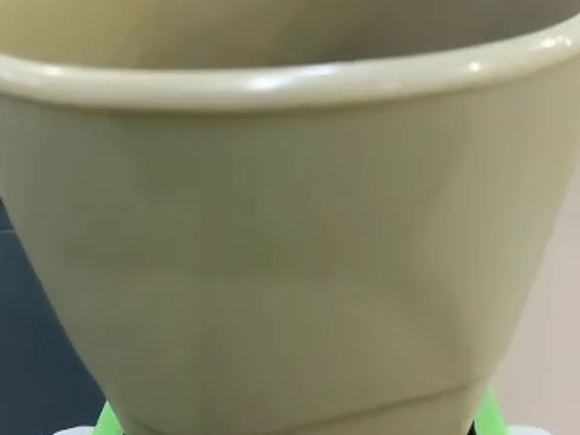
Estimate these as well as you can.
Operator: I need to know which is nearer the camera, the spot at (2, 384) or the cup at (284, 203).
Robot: The cup at (284, 203).
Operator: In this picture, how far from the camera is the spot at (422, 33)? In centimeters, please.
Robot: 10.5 cm, roughly.
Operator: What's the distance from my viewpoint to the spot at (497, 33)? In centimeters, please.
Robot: It's about 9.2 cm away.
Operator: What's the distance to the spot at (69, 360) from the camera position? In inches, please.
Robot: I'd say 8.7 in.
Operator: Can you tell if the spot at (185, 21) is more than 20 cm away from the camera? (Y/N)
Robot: N
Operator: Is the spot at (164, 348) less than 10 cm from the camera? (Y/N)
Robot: Y
